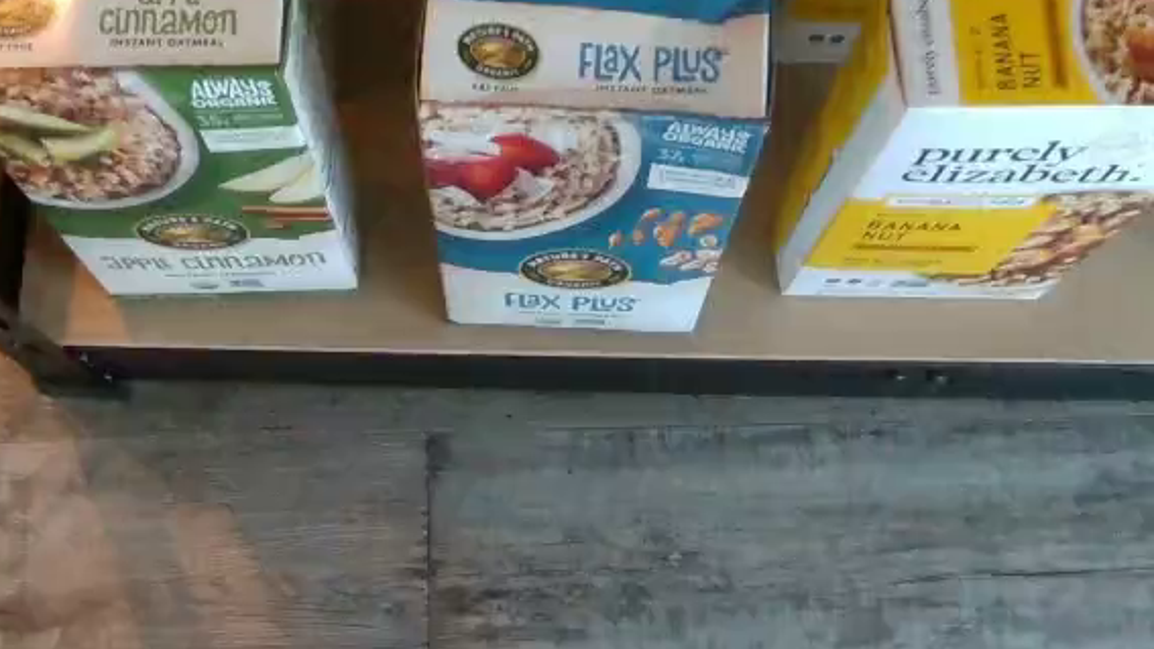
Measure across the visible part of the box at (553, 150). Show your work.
Actual size: about 12.1 cm
Opposite edges: (424, 150), (758, 150)
Apparent size = 758 - 424 = 334 px
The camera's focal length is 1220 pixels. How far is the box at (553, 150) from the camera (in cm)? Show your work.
Depth = focal length * actual size / apparent size = 1220 * 12.1 / 334 = 44.2 cm
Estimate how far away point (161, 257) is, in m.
0.570
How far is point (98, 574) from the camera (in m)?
0.681
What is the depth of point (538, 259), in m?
0.533
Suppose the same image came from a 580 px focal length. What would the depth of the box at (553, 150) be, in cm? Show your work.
Depth = focal length * actual size / apparent size = 580 * 12.1 / 334 = 21.0 cm
